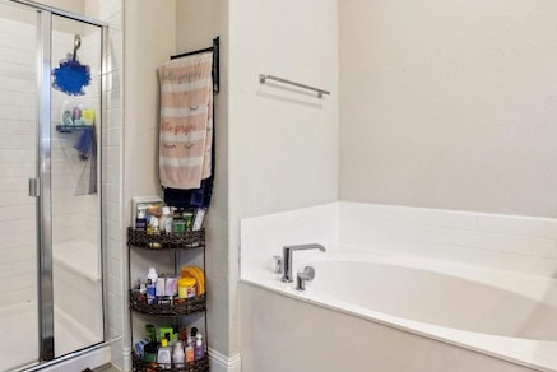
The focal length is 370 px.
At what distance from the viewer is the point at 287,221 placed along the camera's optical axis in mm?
2198

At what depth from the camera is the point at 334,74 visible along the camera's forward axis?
2.58 m

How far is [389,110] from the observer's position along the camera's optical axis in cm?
243

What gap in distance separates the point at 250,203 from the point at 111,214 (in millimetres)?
762

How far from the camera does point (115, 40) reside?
1866 mm

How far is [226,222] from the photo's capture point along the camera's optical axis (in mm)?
1863

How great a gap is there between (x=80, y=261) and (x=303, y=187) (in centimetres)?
138

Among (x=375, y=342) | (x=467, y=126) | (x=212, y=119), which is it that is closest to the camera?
(x=375, y=342)

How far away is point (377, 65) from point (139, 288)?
199cm

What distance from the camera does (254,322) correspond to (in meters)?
1.89

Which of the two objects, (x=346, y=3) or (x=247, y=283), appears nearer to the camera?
(x=247, y=283)

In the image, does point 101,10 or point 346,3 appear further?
point 346,3

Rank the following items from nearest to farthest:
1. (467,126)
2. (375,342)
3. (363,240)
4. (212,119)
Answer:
(375,342)
(212,119)
(467,126)
(363,240)

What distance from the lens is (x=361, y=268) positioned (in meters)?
2.29

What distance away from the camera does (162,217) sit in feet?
6.32

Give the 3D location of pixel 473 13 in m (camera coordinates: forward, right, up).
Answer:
(2.08, 1.08, 0.97)

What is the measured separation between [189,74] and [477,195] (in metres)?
1.72

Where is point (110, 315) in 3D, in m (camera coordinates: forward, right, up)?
(2.02, -0.92, -0.70)

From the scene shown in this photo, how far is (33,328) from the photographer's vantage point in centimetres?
207

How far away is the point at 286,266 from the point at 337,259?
51 cm

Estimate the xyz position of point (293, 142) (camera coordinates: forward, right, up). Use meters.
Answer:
(2.24, 0.09, 0.27)

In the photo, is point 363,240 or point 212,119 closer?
point 212,119

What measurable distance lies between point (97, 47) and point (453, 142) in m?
2.11
